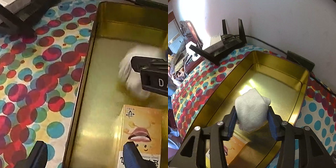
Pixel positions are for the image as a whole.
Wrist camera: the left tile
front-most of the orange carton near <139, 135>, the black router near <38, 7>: the orange carton
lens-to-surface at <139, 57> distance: 7.6 inches
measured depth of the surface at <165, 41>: 11.8 inches
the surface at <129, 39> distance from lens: 11.9 inches
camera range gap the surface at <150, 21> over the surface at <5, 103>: 2.1 inches
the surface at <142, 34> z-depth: 12.1 inches
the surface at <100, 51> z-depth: 11.3 inches
